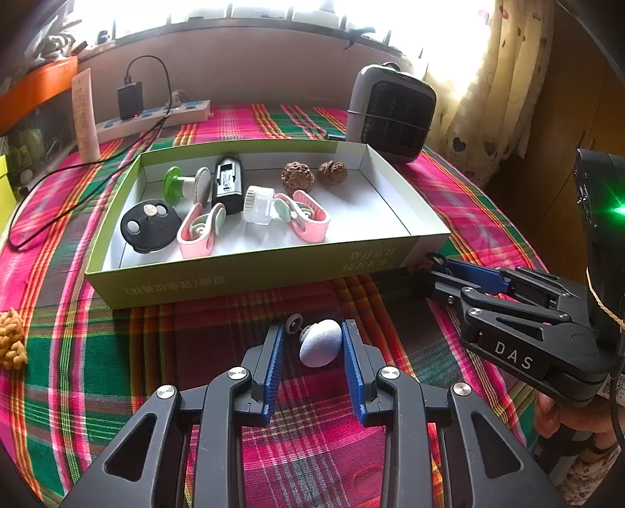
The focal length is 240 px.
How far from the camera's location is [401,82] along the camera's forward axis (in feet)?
0.71

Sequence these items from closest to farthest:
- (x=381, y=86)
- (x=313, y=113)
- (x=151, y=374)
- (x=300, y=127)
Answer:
(x=151, y=374)
(x=381, y=86)
(x=300, y=127)
(x=313, y=113)

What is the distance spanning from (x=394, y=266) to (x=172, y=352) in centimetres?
15.3

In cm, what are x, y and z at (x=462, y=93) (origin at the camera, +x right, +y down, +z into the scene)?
(45.0, -51.8, 47.7)

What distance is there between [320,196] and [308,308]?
115mm

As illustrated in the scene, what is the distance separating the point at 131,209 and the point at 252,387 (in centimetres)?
14.2

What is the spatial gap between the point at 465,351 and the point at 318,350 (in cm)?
11.0

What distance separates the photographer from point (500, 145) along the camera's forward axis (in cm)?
57.9

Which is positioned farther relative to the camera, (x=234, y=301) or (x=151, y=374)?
(x=234, y=301)

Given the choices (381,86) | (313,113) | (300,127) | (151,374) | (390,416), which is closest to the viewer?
(390,416)

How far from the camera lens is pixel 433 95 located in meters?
0.23

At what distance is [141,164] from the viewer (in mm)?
166

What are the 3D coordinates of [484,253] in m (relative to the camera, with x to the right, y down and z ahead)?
(0.188, -0.013, 0.215)

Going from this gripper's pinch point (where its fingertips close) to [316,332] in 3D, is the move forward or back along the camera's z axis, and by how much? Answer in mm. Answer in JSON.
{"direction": "back", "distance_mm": 24}

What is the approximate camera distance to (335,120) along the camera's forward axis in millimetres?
413

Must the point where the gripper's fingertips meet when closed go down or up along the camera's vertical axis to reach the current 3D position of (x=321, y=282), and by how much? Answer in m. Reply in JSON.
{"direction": "up", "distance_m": 0.024}

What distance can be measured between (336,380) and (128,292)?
0.403 feet

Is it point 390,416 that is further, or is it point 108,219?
point 108,219

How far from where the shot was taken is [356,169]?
0.26m

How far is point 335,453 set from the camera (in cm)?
8.9

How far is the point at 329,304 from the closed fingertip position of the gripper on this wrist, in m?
0.02

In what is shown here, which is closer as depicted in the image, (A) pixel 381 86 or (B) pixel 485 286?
(B) pixel 485 286

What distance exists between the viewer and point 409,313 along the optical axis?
14.9 cm

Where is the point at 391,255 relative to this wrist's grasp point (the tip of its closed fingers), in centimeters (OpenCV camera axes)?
(5.2, -4.2, 2.2)

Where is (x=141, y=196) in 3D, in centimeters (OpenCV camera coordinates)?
(-15.6, -6.3, 17.3)

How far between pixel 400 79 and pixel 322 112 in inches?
10.36

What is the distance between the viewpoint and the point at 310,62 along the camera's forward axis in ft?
1.37
